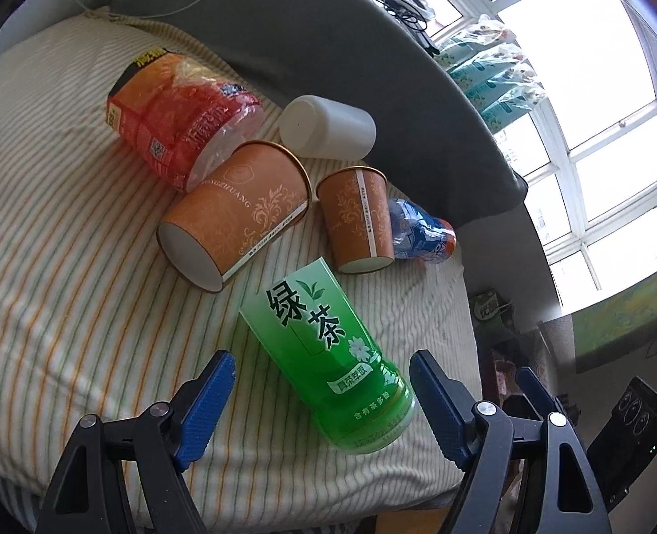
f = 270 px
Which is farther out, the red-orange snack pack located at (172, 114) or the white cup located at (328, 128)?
white cup
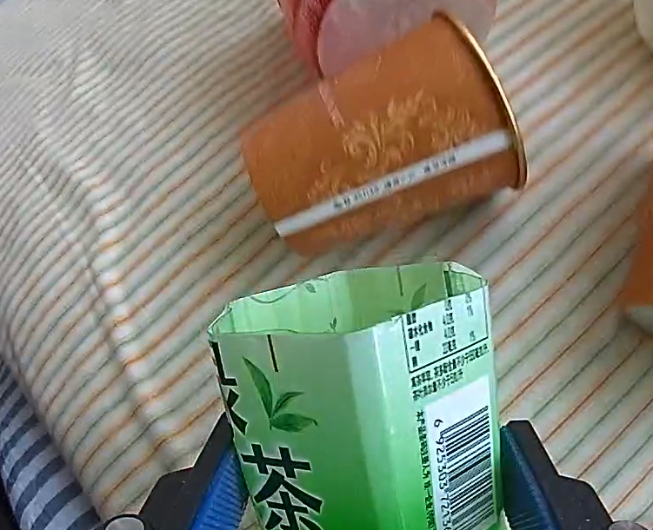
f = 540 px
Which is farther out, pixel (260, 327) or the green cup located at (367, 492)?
pixel (260, 327)
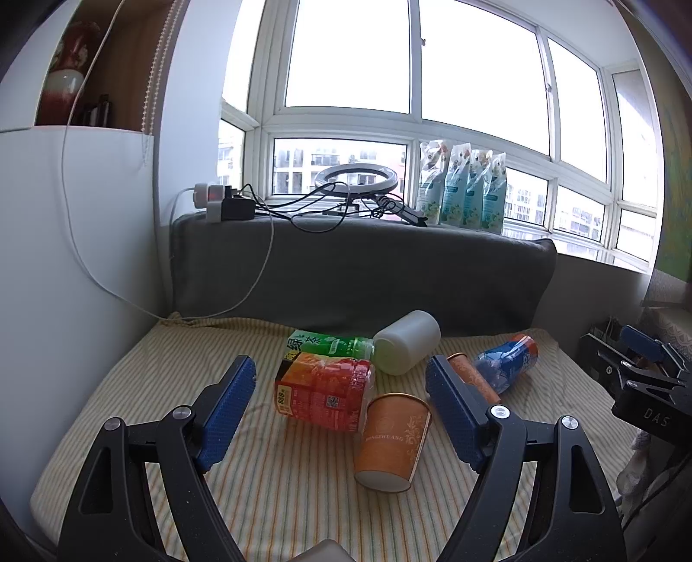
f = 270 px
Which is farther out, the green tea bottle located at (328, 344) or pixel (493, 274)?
pixel (493, 274)
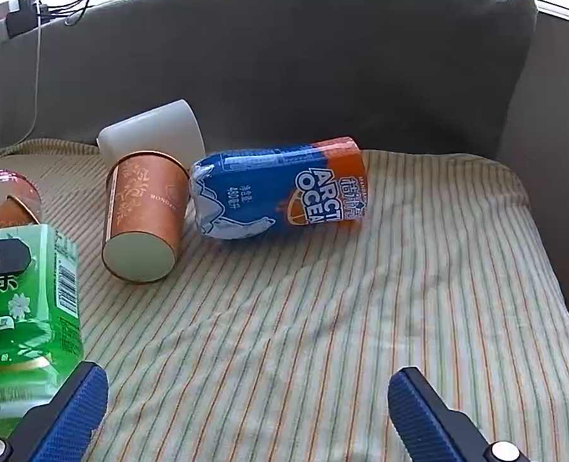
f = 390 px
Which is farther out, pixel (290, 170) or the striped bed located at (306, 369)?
pixel (290, 170)
